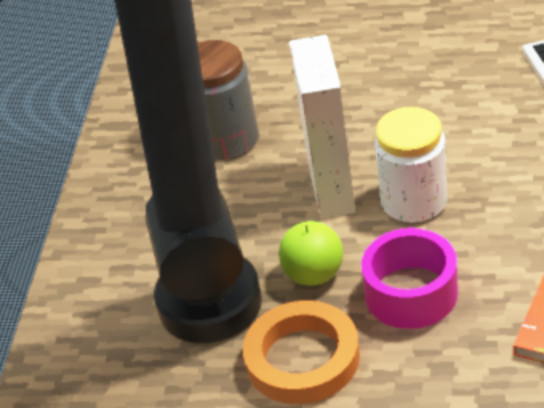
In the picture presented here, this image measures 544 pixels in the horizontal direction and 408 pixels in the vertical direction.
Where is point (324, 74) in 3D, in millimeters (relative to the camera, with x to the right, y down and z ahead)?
(53, -132, 1270)

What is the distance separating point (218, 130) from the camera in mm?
1430

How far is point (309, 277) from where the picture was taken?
4.155 ft

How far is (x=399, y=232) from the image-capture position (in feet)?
4.166

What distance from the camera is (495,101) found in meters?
1.481

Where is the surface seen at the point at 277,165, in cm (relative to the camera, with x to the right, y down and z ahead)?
(0.7, -4.4, 144.7)

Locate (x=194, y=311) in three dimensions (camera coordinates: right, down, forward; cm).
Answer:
(-7.7, 10.7, 124.7)

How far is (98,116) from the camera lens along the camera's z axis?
1.560m

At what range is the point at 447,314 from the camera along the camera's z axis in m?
1.240

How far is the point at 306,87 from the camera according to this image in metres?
1.259

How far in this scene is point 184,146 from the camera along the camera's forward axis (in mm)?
1116

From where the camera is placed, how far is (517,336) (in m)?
1.189
